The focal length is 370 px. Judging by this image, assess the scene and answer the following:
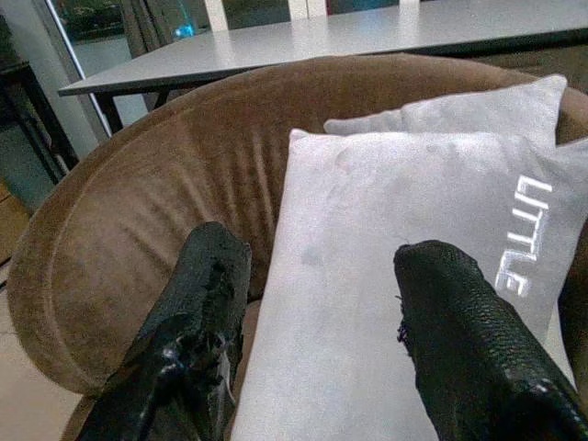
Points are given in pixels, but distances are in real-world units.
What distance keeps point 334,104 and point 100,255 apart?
0.41 metres

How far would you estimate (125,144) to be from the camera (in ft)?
1.94

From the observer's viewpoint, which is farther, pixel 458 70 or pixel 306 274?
pixel 458 70

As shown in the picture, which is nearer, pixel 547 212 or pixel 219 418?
pixel 219 418

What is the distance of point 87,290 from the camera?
19.99 inches

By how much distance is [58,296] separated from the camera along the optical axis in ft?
1.61

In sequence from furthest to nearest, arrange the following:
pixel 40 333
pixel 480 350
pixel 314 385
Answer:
pixel 40 333 > pixel 314 385 > pixel 480 350

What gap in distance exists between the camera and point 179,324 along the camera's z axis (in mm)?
62

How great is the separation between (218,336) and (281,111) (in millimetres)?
570

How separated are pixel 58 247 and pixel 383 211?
43.5 centimetres

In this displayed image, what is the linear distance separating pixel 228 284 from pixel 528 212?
0.32 m

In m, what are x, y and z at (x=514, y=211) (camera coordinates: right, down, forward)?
(0.185, -0.005, 0.311)

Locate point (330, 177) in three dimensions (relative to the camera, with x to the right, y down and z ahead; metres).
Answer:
(0.036, -0.040, 0.373)

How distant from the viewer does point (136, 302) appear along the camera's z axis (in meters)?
0.55

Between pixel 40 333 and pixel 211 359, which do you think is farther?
pixel 40 333

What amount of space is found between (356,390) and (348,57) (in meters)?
0.53

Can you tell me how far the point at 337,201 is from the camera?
1.169ft

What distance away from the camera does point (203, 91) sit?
25.25 inches

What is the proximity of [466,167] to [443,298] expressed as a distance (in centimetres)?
28.8

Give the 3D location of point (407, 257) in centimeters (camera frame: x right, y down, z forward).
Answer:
(2.8, 1.0, 9.3)

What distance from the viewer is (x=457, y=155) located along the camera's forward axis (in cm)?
33.3

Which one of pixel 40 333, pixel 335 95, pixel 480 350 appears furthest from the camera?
pixel 335 95

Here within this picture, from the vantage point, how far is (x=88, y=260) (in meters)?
0.52
